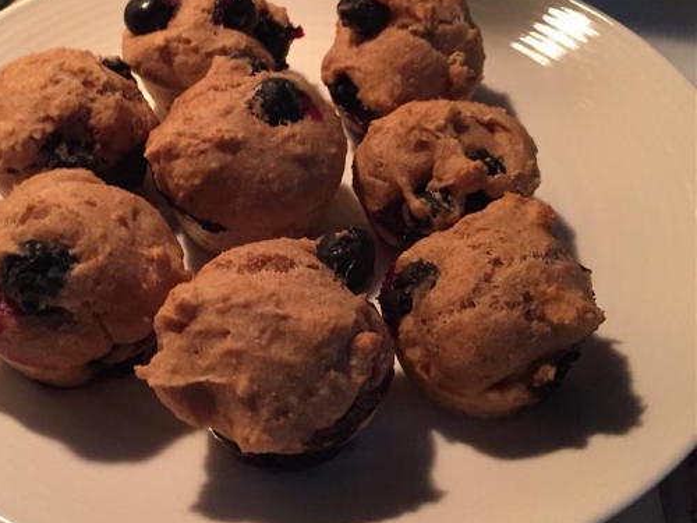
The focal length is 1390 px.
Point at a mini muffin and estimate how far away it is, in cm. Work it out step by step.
Location: (271, 353)
Edges: (156, 317), (385, 392)
Size in pixels = sqrt((385 - 156)^2 + (392 - 317)^2) = 241 px
Actual size: about 4.6 cm
Distance from the camera = focal length * actual size / size in pixels = 1390 * 4.6 / 241 = 26.5 cm
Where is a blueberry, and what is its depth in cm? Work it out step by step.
Location: (35, 275)
Edges: (10, 299), (63, 246)
Size in pixels = sqrt((63 - 10)^2 + (299 - 246)^2) = 75 px
Actual size: about 1.5 cm
Distance from the camera = focal length * actual size / size in pixels = 1390 * 1.5 / 75 = 27.8 cm
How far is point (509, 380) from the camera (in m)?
0.272
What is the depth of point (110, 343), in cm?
28.0
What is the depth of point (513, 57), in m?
0.357
